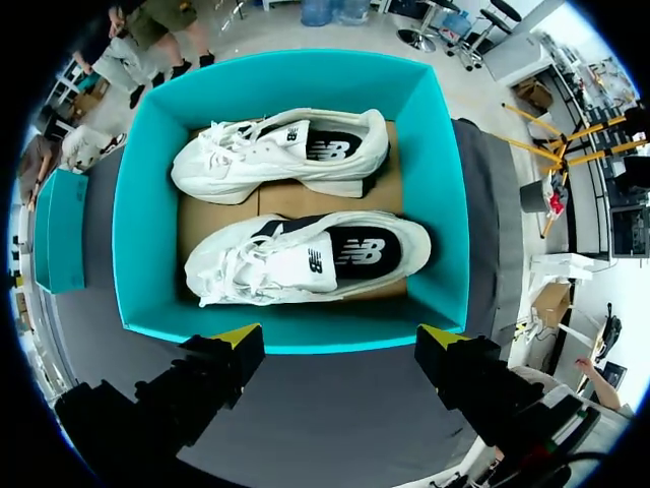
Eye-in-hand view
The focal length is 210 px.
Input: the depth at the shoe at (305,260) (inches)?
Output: 7.5
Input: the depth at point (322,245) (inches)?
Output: 7.5
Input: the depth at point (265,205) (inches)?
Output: 11.1
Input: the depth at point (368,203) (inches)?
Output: 11.7
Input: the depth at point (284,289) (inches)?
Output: 7.5
